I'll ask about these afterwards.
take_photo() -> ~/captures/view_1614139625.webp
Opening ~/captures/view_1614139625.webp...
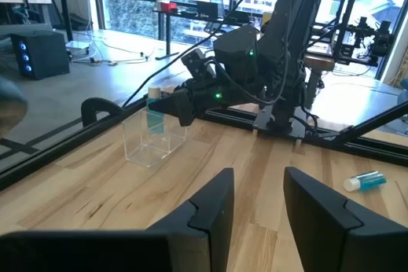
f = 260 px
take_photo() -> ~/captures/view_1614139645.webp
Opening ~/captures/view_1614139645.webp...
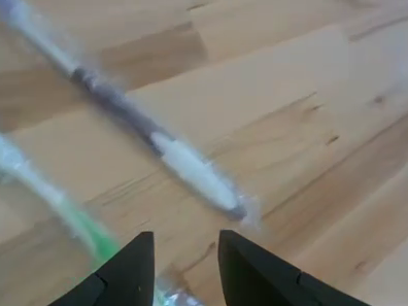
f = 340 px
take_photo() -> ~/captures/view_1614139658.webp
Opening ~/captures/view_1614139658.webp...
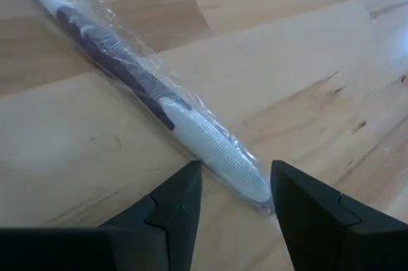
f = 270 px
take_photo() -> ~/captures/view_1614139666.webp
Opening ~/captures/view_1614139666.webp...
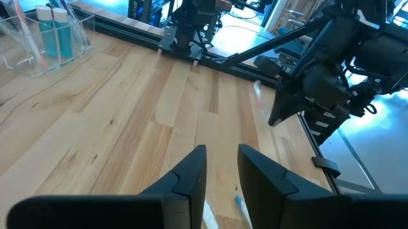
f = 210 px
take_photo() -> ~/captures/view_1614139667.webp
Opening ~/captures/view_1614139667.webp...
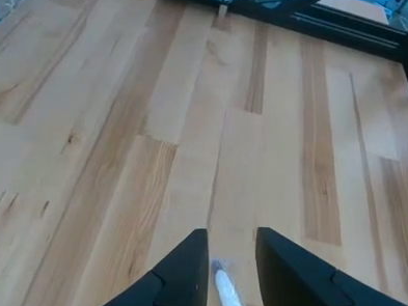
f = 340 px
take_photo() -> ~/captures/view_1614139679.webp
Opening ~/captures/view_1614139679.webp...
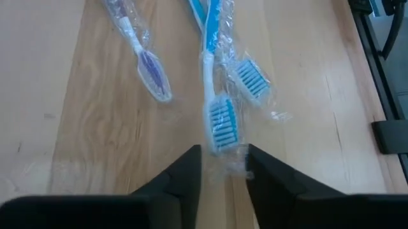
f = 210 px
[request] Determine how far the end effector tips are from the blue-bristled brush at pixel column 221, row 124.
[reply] 0.7 in.
